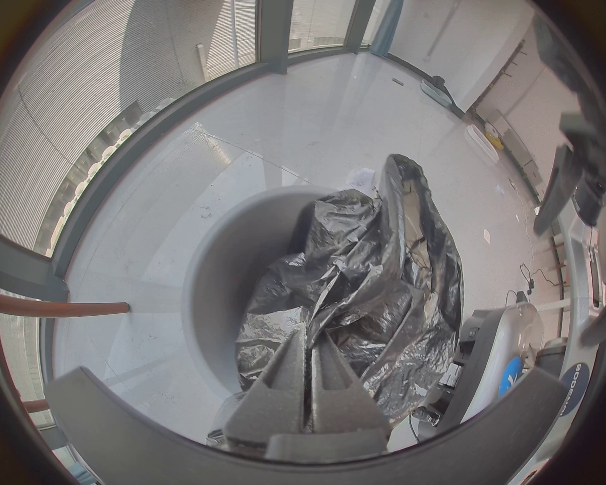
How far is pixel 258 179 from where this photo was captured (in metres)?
0.456

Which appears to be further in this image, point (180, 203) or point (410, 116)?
point (410, 116)

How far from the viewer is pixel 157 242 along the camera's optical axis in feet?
1.181

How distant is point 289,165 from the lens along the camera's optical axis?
19.07 inches

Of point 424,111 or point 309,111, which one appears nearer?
point 309,111

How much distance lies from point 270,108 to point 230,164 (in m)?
0.361

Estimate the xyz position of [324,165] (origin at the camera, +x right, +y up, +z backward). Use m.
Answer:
(0.070, 0.252, -0.502)

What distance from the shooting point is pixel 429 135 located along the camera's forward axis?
2.215 ft

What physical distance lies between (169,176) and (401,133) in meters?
0.983

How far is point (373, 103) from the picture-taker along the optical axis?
685 millimetres

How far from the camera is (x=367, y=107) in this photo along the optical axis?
66.0 centimetres

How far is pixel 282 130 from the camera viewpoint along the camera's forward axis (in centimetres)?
53.5

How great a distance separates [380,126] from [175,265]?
943 mm

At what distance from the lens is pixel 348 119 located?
23.75 inches

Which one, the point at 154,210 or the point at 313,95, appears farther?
the point at 313,95

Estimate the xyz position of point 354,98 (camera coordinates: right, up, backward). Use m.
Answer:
(0.275, 0.768, -0.675)

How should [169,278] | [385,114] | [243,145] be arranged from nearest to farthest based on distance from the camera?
[169,278]
[243,145]
[385,114]

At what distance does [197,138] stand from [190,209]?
0.326 metres

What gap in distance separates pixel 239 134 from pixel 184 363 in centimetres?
71.9

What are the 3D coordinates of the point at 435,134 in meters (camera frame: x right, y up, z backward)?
(0.793, 0.644, -0.696)

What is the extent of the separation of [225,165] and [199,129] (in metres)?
0.269

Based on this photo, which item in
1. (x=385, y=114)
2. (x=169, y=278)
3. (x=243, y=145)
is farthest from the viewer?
(x=385, y=114)

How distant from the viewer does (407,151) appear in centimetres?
59.0
